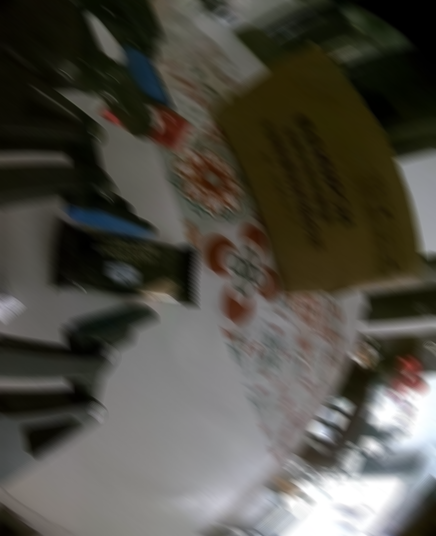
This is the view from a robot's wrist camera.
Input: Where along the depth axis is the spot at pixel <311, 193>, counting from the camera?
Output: Around 15.3 cm.
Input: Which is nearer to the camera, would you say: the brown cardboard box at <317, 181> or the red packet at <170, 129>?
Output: The red packet.
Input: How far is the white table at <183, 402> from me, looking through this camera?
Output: Around 13.3 cm.
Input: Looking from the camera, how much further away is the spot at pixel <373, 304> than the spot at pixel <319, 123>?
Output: Around 216.4 cm.
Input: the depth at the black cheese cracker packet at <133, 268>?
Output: Around 11.4 cm.
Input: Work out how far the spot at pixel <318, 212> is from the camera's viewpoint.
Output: Around 15.4 cm.
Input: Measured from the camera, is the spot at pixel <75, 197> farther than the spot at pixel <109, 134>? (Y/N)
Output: N.
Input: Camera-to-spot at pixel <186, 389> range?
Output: Around 13.6 cm.
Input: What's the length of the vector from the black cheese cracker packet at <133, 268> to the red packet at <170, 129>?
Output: Around 8.8 cm.
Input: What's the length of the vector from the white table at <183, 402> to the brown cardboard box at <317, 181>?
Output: Around 20.7 cm.
